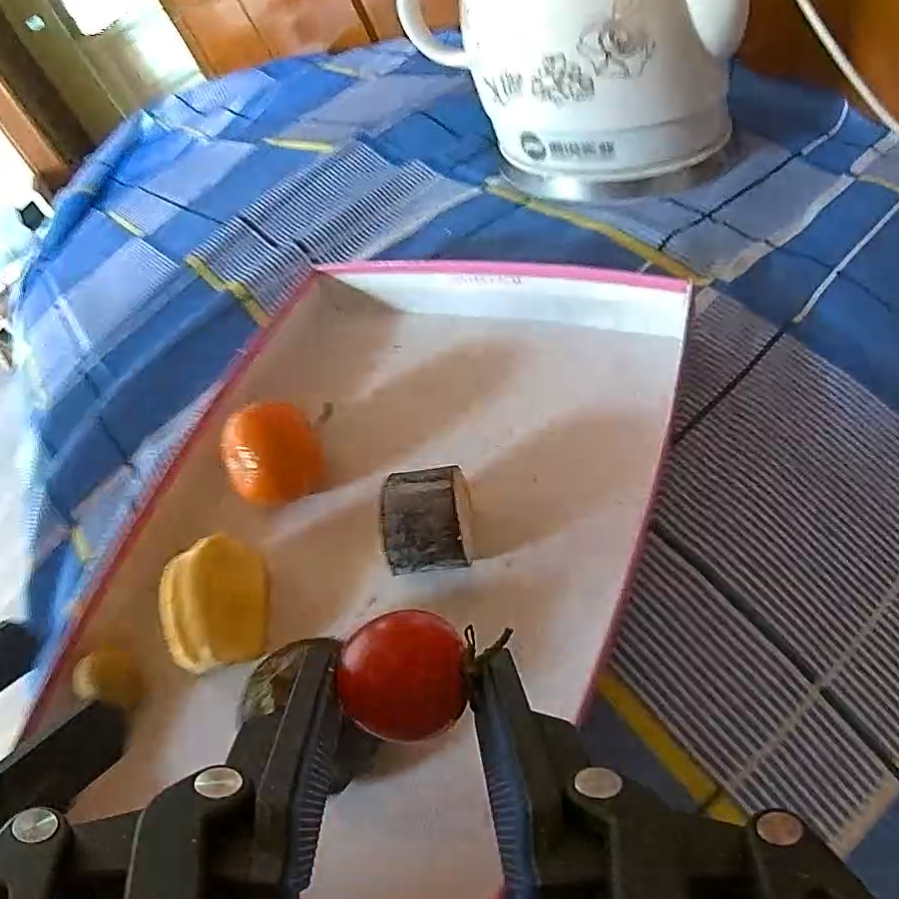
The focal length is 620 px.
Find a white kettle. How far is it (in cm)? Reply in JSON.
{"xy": [599, 41], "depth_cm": 22.0}
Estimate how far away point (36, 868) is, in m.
0.06
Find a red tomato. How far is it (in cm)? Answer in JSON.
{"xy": [399, 676], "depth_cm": 10.7}
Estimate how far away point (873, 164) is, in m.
0.25
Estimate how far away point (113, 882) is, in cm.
6.2
